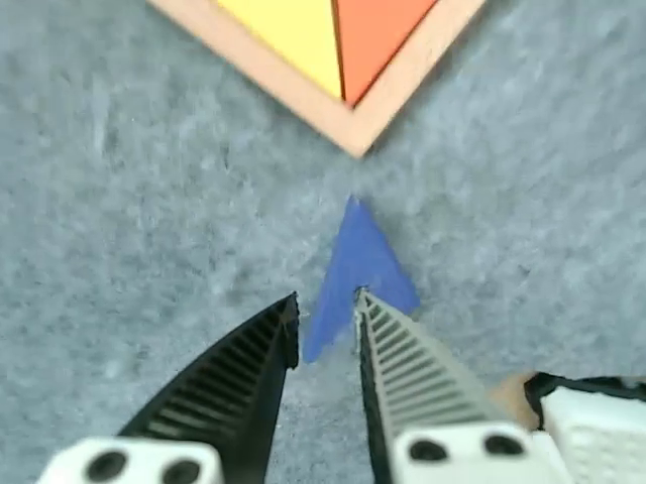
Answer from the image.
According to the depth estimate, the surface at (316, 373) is 17.5 centimeters from the camera.
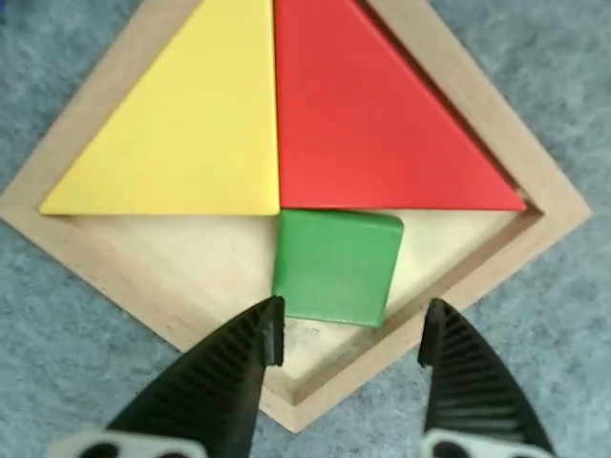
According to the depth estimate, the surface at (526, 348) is 14.6 centimeters from the camera.
